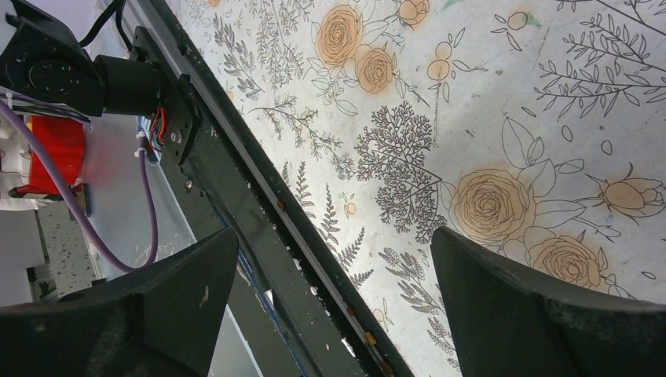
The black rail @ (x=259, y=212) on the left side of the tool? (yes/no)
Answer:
yes
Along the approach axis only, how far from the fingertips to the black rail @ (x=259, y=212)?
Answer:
99 millimetres
